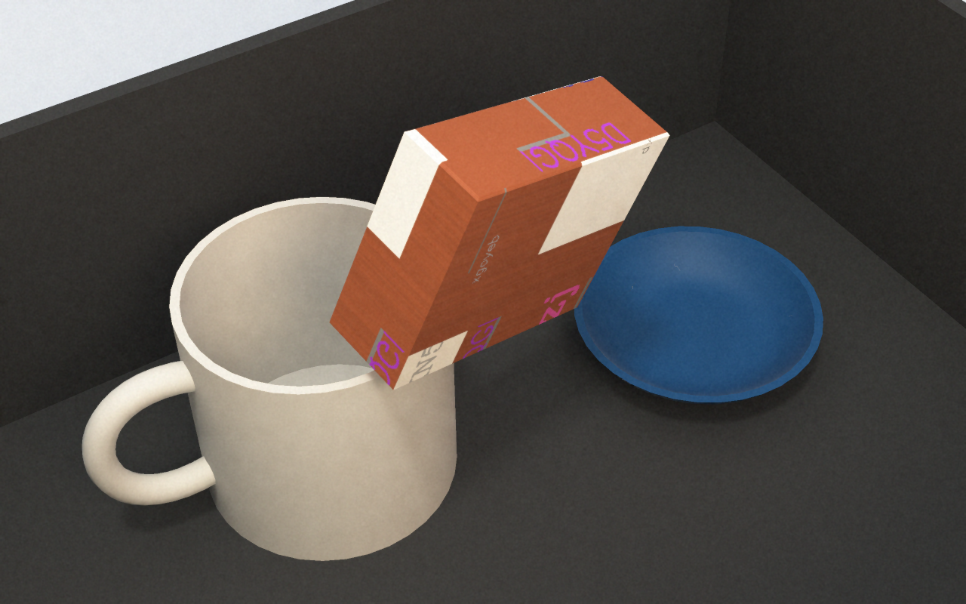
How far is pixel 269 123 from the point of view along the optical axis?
0.506 metres

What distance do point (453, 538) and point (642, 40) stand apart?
21.8 centimetres

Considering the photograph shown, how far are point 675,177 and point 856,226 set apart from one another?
7.7cm

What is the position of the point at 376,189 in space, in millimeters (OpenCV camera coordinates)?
(-40, -42, 554)

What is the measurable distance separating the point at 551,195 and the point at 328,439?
0.104m

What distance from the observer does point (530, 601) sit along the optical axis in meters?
0.470

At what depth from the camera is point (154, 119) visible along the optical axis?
478 millimetres

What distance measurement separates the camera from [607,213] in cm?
43.2

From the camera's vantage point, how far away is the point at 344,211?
0.484 m

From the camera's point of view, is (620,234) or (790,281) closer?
(790,281)

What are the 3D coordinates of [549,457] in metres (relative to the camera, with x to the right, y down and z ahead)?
(0.023, 0.053, 0.511)

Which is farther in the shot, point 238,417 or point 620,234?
point 620,234

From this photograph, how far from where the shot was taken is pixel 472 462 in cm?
51.0

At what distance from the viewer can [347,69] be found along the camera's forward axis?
51.0 centimetres

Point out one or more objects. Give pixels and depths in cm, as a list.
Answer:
- bowl [699, 315]: 55.3 cm
- mug [279, 439]: 43.9 cm

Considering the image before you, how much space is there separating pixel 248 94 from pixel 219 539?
5.80 inches

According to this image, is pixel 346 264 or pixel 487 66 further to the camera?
pixel 487 66

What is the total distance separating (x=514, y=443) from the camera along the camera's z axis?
1.691 ft
